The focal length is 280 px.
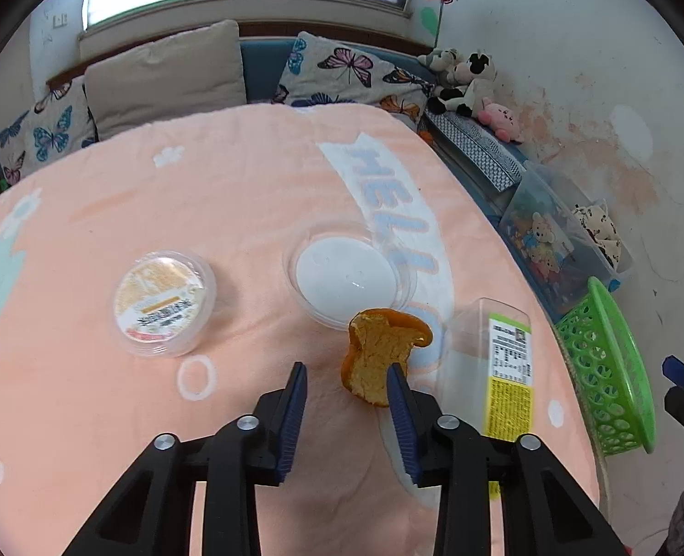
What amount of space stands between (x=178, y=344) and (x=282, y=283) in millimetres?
85

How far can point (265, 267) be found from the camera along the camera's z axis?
0.642 ft

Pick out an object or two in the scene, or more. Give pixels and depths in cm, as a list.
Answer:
- peach blanket (236,180): 24.9 cm

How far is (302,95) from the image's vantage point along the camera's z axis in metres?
0.860

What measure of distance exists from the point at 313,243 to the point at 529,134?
1162mm

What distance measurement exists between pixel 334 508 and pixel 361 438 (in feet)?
0.145

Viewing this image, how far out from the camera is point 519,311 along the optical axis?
0.479ft

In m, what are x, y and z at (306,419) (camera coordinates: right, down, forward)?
(-0.020, 0.077, 0.141)

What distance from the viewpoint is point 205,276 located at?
0.153 metres

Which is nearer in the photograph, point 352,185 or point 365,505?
point 365,505

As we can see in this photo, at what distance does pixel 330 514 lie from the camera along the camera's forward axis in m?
0.110

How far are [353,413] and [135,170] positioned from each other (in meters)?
0.330

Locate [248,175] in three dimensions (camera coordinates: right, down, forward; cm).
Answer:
(-9.3, -10.2, 25.7)

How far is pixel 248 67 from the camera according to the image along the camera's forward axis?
0.784 metres

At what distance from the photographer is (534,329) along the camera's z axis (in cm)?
20.9

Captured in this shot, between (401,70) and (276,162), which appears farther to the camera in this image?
(401,70)

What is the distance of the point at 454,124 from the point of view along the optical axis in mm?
980

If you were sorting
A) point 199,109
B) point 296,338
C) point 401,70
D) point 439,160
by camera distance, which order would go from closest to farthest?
point 296,338 → point 439,160 → point 199,109 → point 401,70
